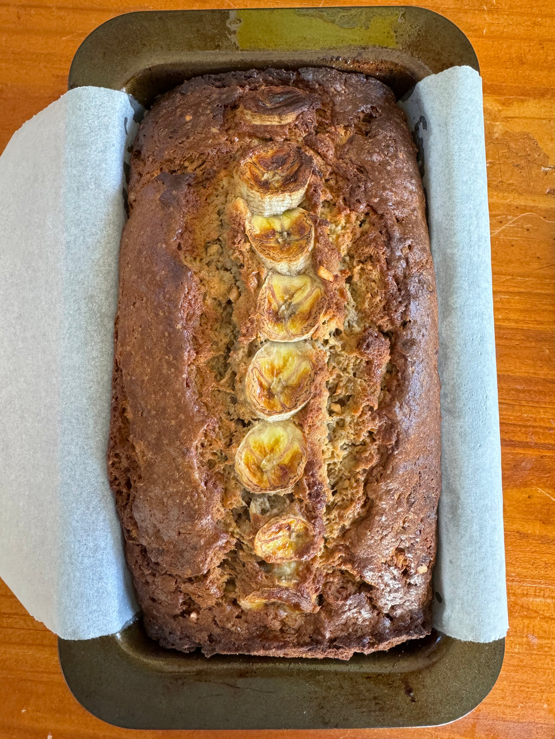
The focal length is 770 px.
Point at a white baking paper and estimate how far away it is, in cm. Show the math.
Pixel: (464, 354)
Edges: (451, 71), (477, 638)
Span in the image = sqrt((477 - 451)**2 + (638 - 71)**2) = 568 px
Physical span ~ 21.9 cm
Distance = focal length * physical span / span in the image = 770 * 21.9 / 568 = 29.7 cm
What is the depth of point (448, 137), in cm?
29.7
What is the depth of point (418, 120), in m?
0.305
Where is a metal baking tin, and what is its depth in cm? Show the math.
Pixel: (240, 679)
Edges: (266, 12), (276, 726)
Span in the image = sqrt((276 - 266)**2 + (726 - 12)**2) = 714 px
Physical span ~ 26.6 cm
Distance = focal length * physical span / span in the image = 770 * 26.6 / 714 = 28.7 cm
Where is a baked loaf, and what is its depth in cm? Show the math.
Pixel: (277, 370)
Edges: (272, 73), (281, 654)
Span in the image = sqrt((281 - 272)**2 + (654 - 73)**2) = 581 px
Physical span ~ 20.8 cm
Distance = focal length * physical span / span in the image = 770 * 20.8 / 581 = 27.6 cm
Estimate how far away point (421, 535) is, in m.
0.288
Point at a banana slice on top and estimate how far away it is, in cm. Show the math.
Pixel: (279, 379)
Edges: (261, 417), (299, 342)
Span in the image = sqrt((299 - 261)**2 + (417 - 342)**2) = 84 px
Physical span ~ 2.9 cm
Distance = focal length * physical span / span in the image = 770 * 2.9 / 84 = 26.6 cm
